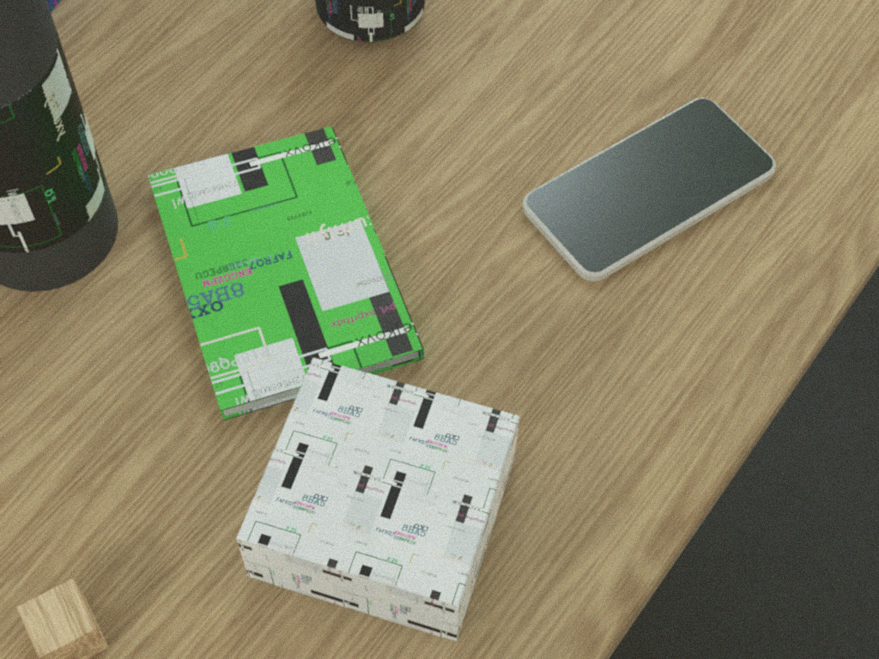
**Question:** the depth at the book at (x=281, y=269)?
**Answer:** Close to 76.6 centimeters.

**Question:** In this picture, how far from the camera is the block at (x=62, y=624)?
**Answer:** Close to 63.7 centimeters.

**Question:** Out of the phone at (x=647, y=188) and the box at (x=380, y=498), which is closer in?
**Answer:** The box.

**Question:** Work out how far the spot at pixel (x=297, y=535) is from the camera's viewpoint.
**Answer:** About 63.7 centimeters from the camera.

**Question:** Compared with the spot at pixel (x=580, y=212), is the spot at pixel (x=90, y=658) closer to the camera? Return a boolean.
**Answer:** True

